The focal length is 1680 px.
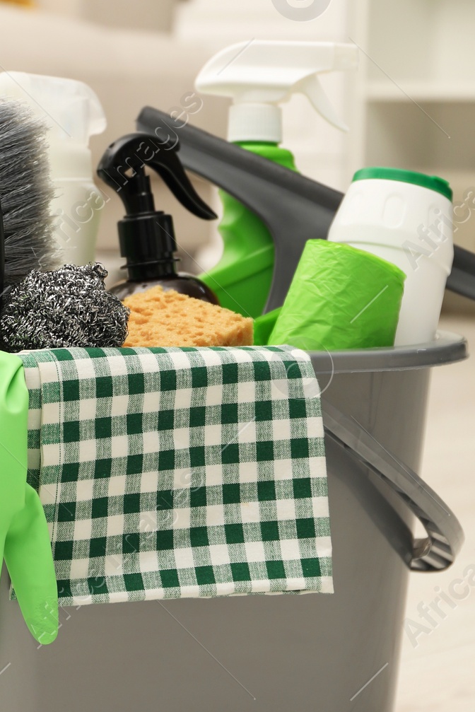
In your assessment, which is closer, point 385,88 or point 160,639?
point 160,639

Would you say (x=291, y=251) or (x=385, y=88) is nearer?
(x=291, y=251)

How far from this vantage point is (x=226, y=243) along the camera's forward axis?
0.73 meters

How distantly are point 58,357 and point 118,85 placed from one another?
1.40 m

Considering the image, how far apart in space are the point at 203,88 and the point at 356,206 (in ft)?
0.42

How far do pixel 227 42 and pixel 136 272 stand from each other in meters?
2.21

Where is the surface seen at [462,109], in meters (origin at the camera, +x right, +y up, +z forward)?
(0.41, 0.45, 3.06)

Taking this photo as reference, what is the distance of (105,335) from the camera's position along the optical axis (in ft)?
2.01

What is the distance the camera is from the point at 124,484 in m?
0.58

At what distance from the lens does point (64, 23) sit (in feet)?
6.47

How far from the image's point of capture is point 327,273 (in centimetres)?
63

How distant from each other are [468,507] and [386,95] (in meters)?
1.64

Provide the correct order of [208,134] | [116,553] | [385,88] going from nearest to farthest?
[116,553] → [208,134] → [385,88]

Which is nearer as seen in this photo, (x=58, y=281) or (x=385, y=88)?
(x=58, y=281)

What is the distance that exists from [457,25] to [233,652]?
256cm

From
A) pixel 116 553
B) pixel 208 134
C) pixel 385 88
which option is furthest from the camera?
pixel 385 88

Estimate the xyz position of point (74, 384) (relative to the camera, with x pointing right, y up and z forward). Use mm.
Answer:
(-55, -10, 565)

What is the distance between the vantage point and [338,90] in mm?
2812

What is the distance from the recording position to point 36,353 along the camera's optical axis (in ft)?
1.86

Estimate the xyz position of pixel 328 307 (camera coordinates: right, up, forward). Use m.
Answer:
(0.03, 0.02, 0.63)

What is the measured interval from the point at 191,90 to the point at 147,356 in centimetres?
137

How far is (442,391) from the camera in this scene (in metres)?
1.95

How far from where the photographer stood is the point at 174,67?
6.59 ft
